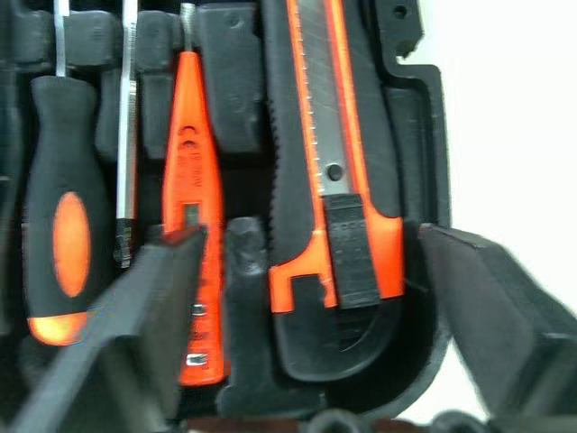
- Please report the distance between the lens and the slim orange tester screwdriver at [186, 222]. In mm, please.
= 110
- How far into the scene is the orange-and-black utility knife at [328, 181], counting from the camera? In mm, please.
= 104
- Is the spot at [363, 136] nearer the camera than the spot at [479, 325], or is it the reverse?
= spot at [479, 325]
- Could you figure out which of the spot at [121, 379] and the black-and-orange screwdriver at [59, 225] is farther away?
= black-and-orange screwdriver at [59, 225]
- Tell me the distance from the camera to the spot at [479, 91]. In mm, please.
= 138
